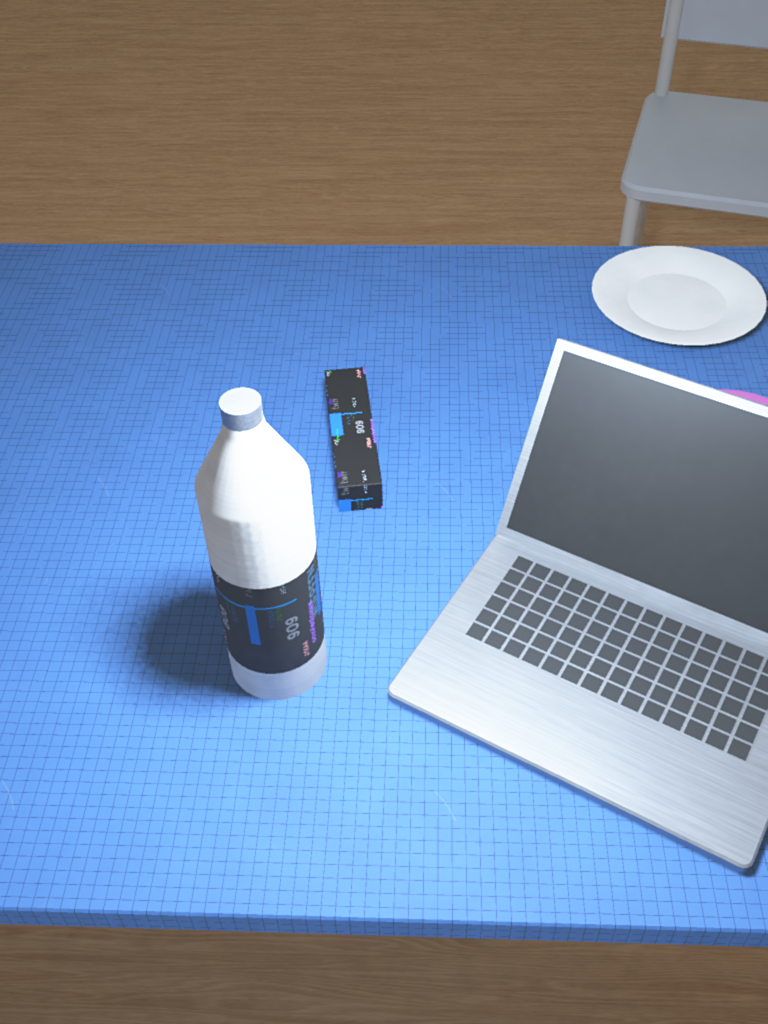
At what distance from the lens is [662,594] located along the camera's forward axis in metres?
1.014

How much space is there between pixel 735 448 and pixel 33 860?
0.691 meters

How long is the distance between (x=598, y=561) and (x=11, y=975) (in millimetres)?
1028

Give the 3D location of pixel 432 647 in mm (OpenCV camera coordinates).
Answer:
(44, 124, 983)

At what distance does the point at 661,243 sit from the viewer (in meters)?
2.702

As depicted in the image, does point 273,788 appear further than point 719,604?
No

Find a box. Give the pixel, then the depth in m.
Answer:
(353, 440), 1.141 m

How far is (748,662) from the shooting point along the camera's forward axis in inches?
37.92

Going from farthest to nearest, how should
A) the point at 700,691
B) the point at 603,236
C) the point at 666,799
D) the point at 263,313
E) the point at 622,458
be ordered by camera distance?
1. the point at 603,236
2. the point at 263,313
3. the point at 622,458
4. the point at 700,691
5. the point at 666,799

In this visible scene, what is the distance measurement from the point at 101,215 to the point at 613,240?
4.387 feet

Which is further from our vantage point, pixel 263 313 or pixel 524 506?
pixel 263 313

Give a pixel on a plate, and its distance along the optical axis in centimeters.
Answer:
(679, 295), 136.8 centimeters

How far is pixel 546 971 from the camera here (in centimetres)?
146.7

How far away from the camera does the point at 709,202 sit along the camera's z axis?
1.982 metres

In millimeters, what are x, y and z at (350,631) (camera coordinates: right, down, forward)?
(-32, 112, 1012)

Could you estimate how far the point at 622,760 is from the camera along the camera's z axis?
2.947 feet

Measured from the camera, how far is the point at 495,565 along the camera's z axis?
105.0 cm

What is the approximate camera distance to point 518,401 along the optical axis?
4.058 feet

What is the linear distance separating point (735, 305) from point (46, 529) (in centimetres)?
86.6
